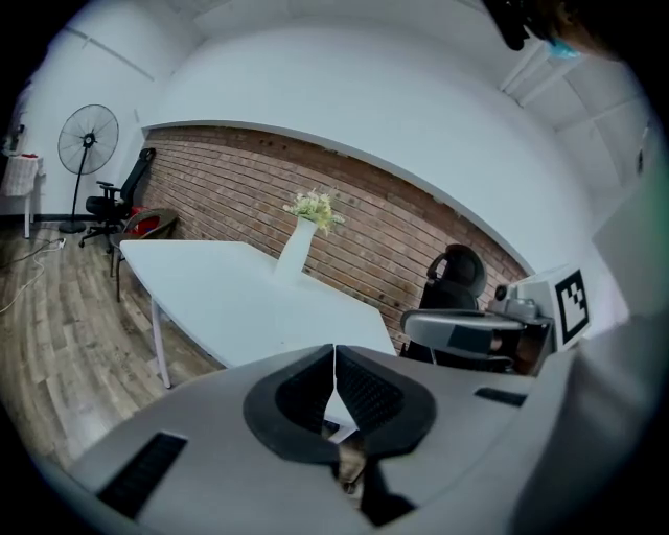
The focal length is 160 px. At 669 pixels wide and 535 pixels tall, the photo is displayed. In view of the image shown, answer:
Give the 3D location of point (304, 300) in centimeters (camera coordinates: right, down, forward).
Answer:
(-9.7, 11.1, 50.4)

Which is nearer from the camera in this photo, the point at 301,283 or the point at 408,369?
the point at 408,369

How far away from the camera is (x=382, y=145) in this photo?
0.67 meters

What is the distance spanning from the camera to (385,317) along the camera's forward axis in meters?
0.91

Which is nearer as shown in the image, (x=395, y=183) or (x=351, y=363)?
(x=351, y=363)

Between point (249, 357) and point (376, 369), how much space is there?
8.82 inches

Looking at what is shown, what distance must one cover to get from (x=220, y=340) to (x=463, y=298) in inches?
22.37

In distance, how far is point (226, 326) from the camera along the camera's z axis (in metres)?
0.24

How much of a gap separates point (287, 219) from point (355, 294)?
1.955 feet

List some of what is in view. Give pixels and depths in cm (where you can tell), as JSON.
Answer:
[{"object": "black chair", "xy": [457, 275], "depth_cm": 48.0}, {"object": "standing fan", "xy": [87, 141]}, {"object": "table", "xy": [231, 294], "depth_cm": 34.1}, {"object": "brick wall", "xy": [241, 189], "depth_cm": 90.2}]

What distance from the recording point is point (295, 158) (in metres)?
0.85

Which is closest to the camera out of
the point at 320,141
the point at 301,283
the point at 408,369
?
the point at 408,369

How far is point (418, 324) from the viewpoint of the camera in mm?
117

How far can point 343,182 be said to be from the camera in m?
0.84

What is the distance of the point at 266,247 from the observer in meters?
0.93

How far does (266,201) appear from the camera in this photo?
89.6 centimetres

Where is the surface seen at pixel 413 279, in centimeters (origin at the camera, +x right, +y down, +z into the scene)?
(46.4, 7.7, 86.9)

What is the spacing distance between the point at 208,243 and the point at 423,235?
1.07 metres
